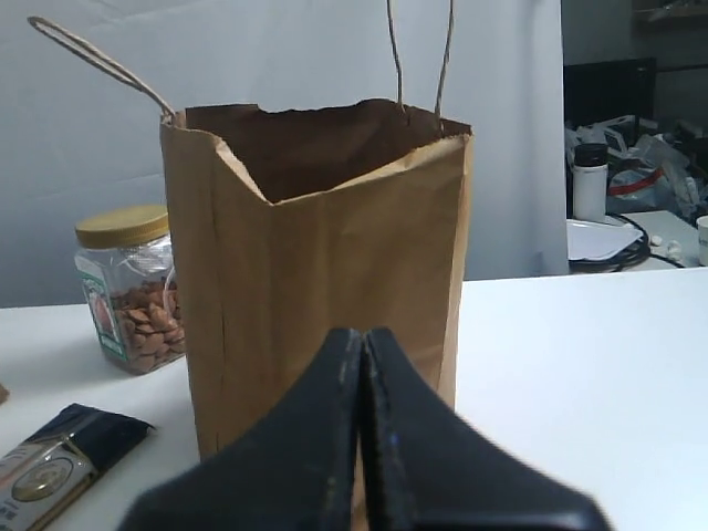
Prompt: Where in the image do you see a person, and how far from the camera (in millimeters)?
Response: I can't answer that: there isn't a person in the photo.

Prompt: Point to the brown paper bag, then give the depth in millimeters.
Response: (321, 266), 273 mm

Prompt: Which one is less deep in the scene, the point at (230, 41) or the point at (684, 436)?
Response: The point at (684, 436) is the nearer one.

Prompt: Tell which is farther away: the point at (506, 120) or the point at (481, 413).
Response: The point at (506, 120), it's more distant.

